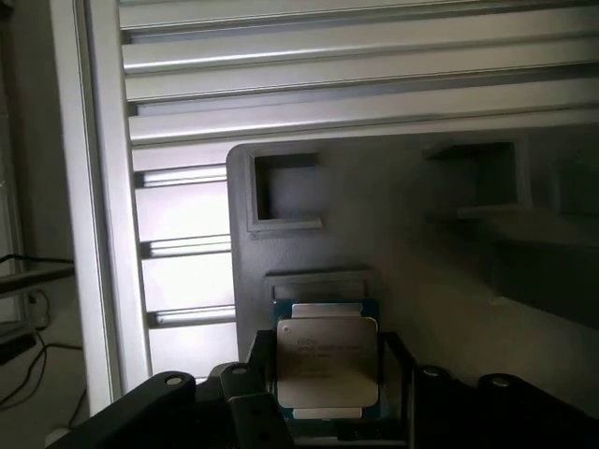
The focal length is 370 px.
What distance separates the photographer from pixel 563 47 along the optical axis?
0.670 ft

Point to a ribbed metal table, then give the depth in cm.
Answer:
(356, 84), 20.5 cm

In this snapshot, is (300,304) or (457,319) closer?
(300,304)

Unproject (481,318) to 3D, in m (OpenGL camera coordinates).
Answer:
(0.100, -0.049, -0.199)

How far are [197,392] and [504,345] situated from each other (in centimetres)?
17.1

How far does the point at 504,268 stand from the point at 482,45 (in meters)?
0.12

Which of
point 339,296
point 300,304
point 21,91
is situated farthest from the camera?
point 21,91

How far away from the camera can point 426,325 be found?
19.9 cm

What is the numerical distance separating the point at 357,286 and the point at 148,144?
0.452 feet

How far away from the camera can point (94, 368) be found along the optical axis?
7.96 inches

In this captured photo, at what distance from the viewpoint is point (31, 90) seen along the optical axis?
101.4 cm

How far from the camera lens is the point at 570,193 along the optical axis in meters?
0.19

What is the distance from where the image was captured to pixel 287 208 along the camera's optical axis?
0.20 metres

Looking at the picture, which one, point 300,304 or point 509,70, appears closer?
point 300,304

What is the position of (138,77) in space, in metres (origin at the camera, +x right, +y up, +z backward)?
(-0.090, 0.084, -0.203)

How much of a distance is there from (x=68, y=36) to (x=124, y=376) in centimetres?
19.2

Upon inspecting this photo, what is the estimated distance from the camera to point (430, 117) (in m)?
0.20

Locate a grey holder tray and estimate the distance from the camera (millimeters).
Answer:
(421, 263), 199 millimeters

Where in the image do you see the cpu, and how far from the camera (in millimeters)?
(328, 366), 145 millimeters

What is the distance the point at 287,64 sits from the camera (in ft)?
0.67
